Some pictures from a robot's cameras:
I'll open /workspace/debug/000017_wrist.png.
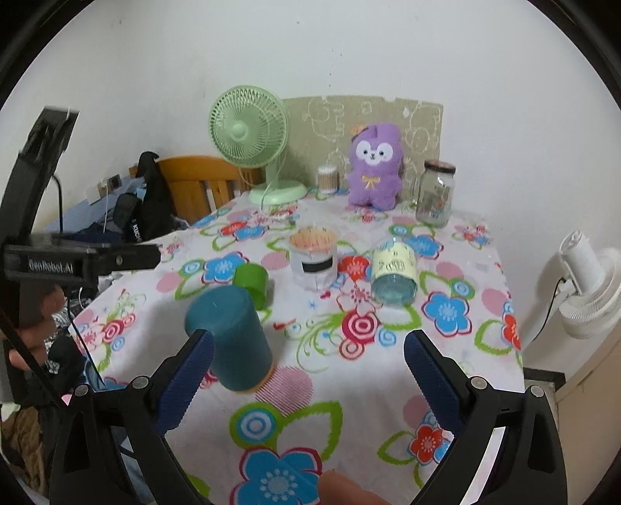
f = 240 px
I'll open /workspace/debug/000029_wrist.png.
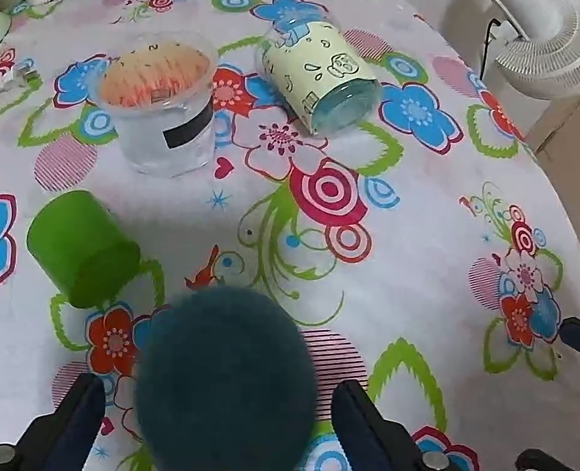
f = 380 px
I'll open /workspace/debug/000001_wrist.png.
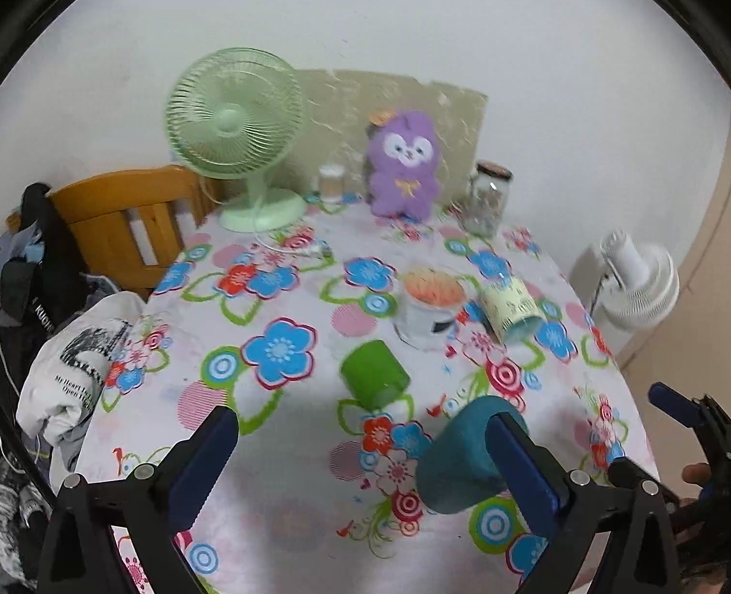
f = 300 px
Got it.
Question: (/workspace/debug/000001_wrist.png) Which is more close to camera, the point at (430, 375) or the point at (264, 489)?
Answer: The point at (264, 489).

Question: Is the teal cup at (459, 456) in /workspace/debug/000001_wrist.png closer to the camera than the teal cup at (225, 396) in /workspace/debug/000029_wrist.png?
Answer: No.

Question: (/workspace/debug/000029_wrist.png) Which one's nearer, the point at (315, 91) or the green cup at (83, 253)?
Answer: The green cup at (83, 253).

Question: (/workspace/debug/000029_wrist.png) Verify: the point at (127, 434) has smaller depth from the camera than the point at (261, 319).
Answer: No.

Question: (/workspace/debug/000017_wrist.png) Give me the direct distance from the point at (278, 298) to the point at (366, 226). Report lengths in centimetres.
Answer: About 26.5 centimetres.

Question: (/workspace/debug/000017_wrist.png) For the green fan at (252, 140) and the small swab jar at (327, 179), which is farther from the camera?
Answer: The small swab jar.

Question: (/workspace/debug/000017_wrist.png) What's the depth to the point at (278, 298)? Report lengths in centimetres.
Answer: About 33.9 centimetres.

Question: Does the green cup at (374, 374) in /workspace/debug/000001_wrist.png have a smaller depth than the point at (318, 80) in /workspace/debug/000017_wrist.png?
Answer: Yes.

